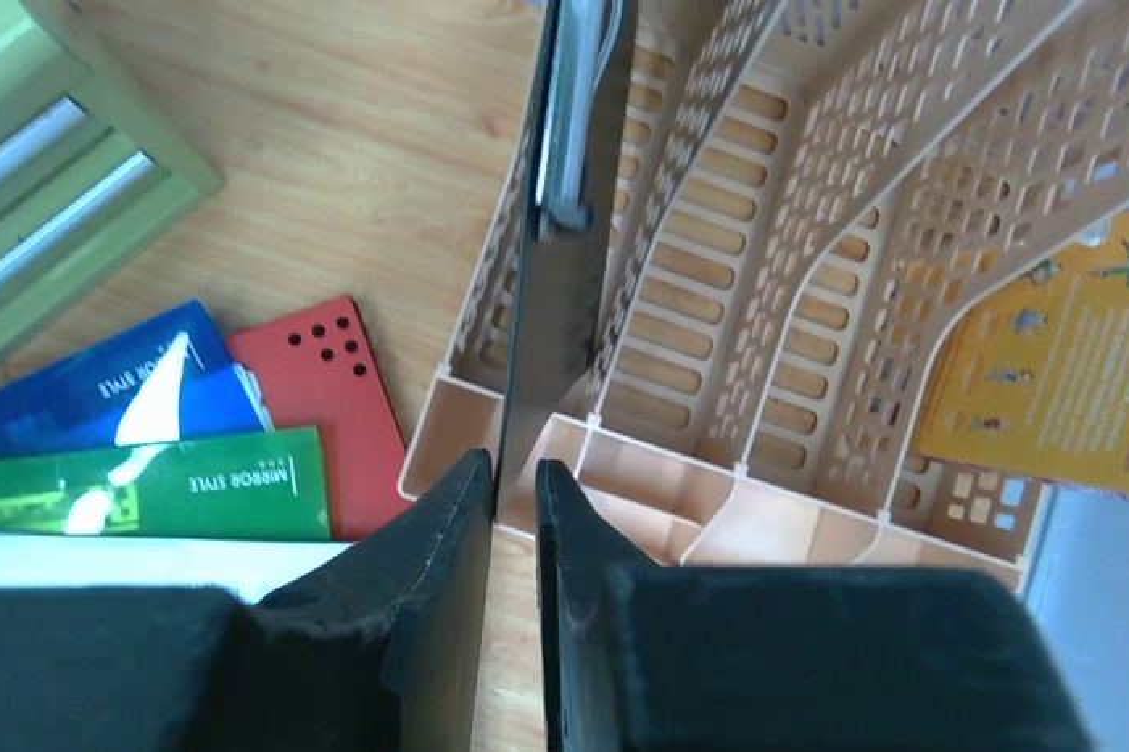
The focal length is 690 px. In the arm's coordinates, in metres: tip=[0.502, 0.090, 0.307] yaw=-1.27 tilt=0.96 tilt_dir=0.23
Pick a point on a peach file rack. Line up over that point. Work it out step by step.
Peach file rack: pixel (880, 145)
Where the gripper would land: (491, 448)
Offset right in the image ≈ 0.178 m
Offset up in the image ≈ 0.141 m
Image right, in the arm's axes = (cos(yaw), sin(yaw)) = (cos(-1.27), sin(-1.27)) = (0.296, -0.955)
Image up, in the arm's axes = (-sin(yaw), cos(yaw)) = (0.955, 0.296)
Move = offset right × image right + offset up × image up = 0.178 × (0.296, -0.955) + 0.141 × (0.955, 0.296) = (0.187, -0.128) m
New position = tip + move = (0.502, 0.090) + (0.187, -0.128) = (0.689, -0.038) m
Length of the move = √(0.187² + (-0.128)²) = 0.227 m
Lined up before the move (within 0.02 m)? 0.227 ≥ 0.02, so no
